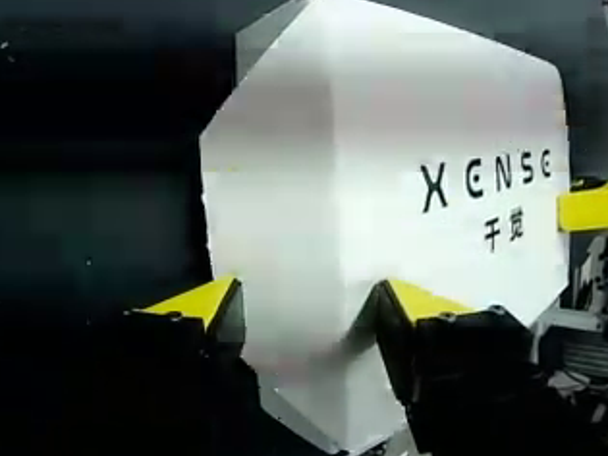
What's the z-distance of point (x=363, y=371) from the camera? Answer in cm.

12.3

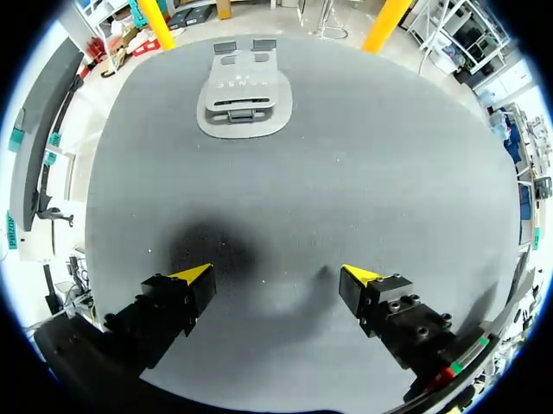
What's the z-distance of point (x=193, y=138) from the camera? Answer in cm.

13.1

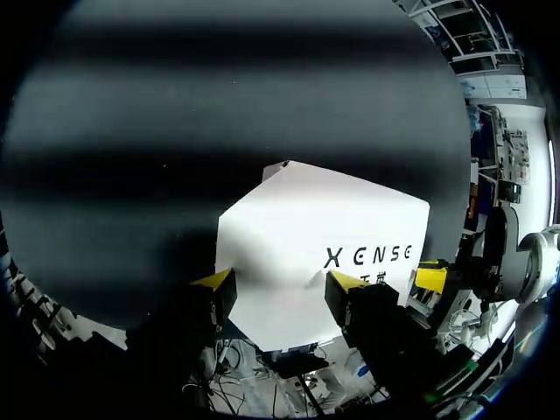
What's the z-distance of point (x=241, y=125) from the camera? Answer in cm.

12.9

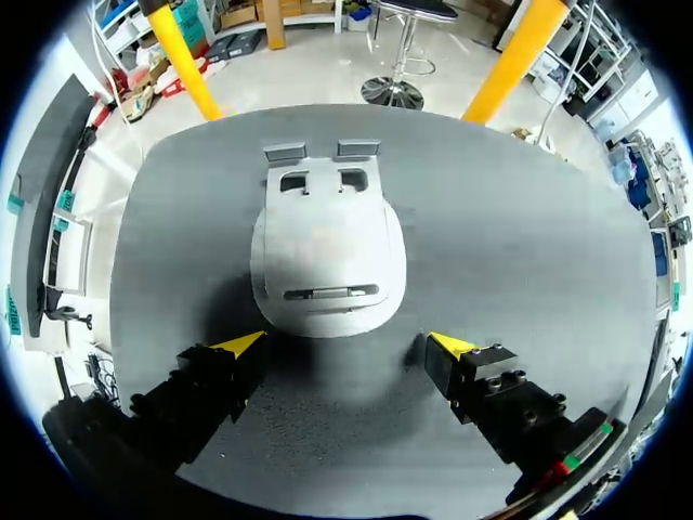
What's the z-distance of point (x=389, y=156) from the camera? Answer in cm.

13.4

